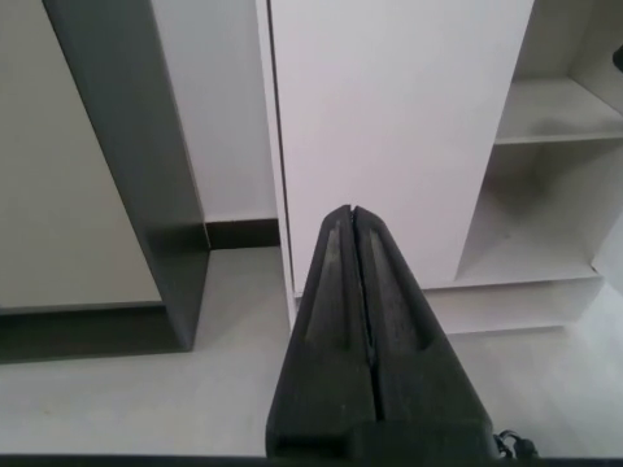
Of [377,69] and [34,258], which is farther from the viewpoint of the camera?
[34,258]

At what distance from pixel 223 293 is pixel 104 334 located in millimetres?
194

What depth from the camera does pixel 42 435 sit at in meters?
0.574

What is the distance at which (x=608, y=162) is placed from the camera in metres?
0.555

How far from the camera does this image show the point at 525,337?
669 millimetres

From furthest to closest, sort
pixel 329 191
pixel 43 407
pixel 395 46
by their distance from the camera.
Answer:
1. pixel 43 407
2. pixel 329 191
3. pixel 395 46

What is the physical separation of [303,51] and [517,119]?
1.045 feet

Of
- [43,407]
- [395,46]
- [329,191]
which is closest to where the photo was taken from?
[395,46]

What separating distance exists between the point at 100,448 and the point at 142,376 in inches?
4.11

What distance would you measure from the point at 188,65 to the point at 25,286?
368mm

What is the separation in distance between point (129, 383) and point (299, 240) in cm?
34.8

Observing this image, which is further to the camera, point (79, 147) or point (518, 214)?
point (518, 214)

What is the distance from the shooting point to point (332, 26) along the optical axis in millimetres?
359

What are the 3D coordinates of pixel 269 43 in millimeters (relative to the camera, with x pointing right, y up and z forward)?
(-37, 165, 369)

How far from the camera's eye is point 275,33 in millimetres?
362

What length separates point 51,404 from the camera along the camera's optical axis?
0.605m

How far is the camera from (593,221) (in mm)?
587

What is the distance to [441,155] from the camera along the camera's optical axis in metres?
0.451

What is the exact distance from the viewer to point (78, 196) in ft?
1.506

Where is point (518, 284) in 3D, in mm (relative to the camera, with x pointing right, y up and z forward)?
(329, -82, 667)

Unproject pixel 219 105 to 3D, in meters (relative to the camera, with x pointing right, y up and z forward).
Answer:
(-0.140, 0.196, 0.654)

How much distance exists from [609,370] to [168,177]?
0.710 meters

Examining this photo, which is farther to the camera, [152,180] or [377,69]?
[152,180]
